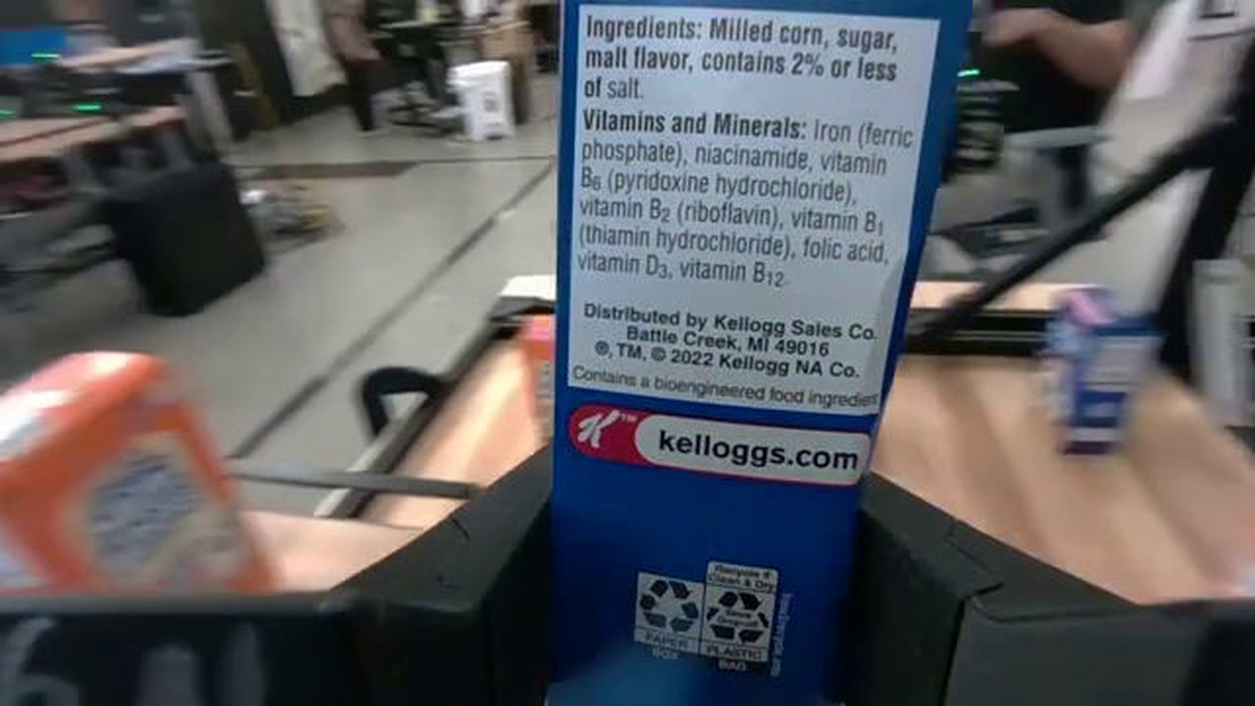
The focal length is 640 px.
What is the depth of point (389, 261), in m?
3.476
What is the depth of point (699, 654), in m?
0.080
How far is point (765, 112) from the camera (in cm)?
6.6
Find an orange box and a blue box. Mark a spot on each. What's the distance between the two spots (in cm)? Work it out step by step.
Orange box: at (538, 336), depth ≈ 54.5 cm
Blue box: at (759, 110), depth ≈ 6.6 cm
Gap across the image ≈ 9.3 cm
Depth gap = 54.5 - 6.6 = 47.9 cm
Straight-line distance = sqrt(gap across the image^2 + depth gap^2) = sqrt(9.3^2 + 47.9^2) = 48.8 cm
